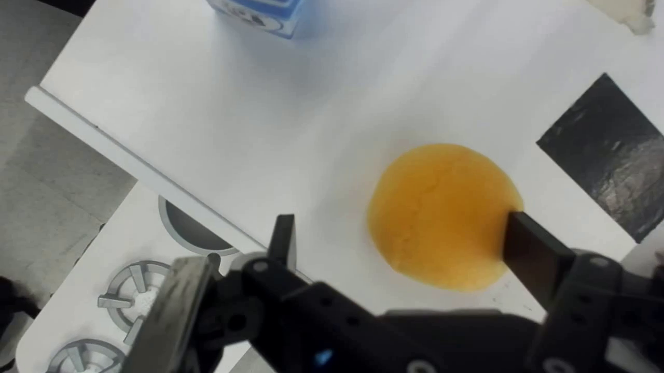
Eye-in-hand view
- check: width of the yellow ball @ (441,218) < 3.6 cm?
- no
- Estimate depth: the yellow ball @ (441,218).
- approximately 6.0 in
